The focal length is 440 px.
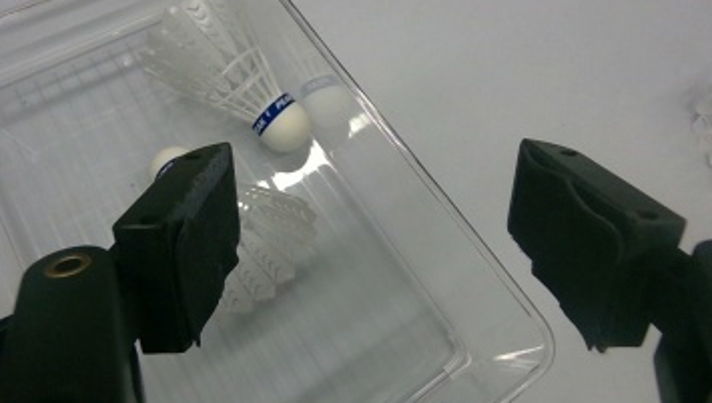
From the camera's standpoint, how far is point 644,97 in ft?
0.883

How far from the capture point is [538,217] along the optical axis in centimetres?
9.5

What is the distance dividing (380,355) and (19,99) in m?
0.231

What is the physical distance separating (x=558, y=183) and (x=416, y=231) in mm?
137

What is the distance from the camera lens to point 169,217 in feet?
0.242

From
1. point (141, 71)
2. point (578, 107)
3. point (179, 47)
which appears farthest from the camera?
point (578, 107)

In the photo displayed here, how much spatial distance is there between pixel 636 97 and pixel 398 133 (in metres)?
0.154

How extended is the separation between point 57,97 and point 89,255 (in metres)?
0.208

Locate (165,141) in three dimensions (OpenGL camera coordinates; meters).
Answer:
(-0.101, 0.032, -0.226)

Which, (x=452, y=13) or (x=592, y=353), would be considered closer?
(x=592, y=353)

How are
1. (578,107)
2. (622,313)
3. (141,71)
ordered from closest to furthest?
(622,313), (141,71), (578,107)

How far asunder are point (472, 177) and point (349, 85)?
8.7 cm

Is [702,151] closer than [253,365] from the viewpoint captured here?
No

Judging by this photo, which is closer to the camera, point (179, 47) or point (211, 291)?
point (211, 291)

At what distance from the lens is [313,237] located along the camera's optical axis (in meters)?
0.198

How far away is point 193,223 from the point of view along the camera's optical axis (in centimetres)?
7.9

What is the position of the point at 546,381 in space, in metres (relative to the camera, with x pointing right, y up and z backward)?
(0.087, -0.083, -0.204)

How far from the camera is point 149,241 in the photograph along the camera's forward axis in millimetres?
71

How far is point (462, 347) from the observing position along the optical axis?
8.07 inches

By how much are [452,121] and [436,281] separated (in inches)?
3.66

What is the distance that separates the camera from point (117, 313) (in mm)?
61

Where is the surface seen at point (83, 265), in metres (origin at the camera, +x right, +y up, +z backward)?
(-0.044, -0.010, -0.070)

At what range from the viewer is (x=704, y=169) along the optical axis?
254 millimetres
